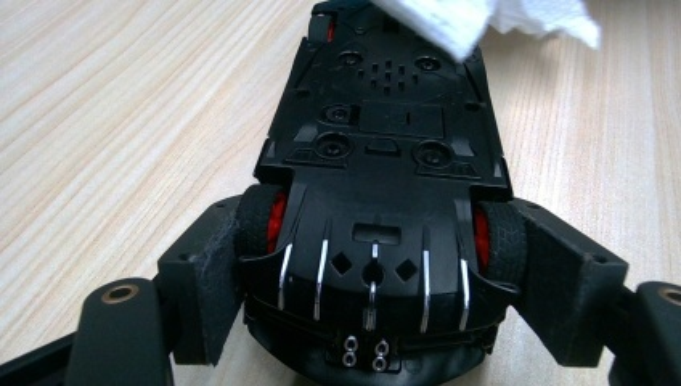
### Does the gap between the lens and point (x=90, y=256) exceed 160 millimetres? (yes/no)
No.

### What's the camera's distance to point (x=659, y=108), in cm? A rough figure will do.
15 centimetres or so.

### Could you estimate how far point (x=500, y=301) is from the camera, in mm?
I'd say 70 millimetres.

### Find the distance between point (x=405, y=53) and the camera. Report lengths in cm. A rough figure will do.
11 centimetres or so.

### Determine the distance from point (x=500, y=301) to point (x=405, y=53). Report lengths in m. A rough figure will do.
About 0.08 metres apart.

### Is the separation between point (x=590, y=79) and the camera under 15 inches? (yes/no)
Yes.

